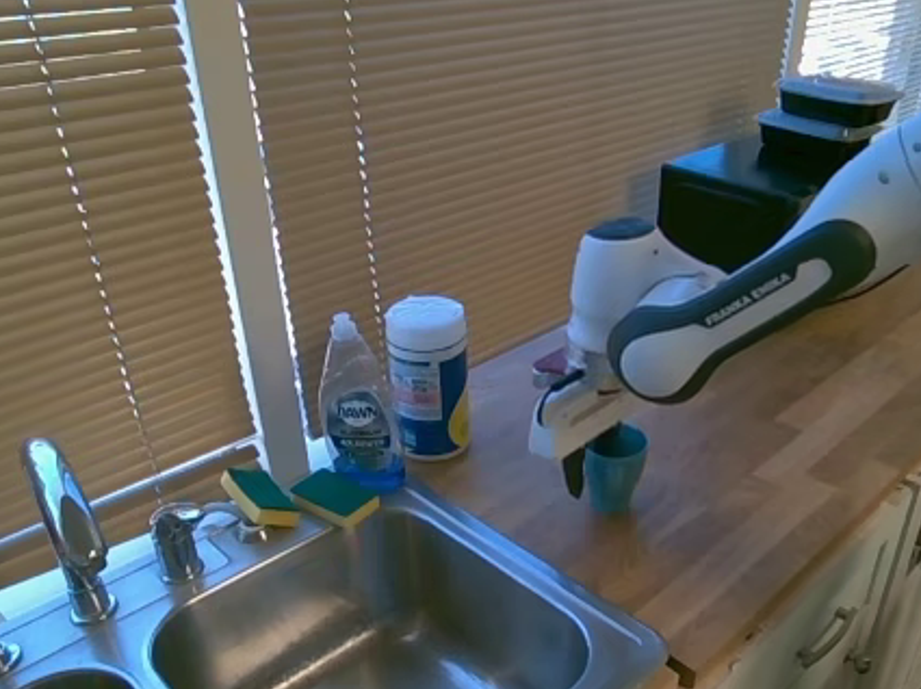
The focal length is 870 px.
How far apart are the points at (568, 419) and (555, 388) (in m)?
0.041
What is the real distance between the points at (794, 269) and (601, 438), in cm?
39.6
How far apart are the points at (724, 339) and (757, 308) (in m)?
0.040
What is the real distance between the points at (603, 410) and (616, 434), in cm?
7.5
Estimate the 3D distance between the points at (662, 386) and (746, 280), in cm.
12.5
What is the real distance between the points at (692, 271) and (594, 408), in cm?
19.8
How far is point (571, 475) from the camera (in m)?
1.037
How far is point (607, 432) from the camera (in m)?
1.054
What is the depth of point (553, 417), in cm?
93.2
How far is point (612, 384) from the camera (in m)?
0.945
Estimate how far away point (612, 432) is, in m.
1.049
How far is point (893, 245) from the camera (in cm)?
70.9
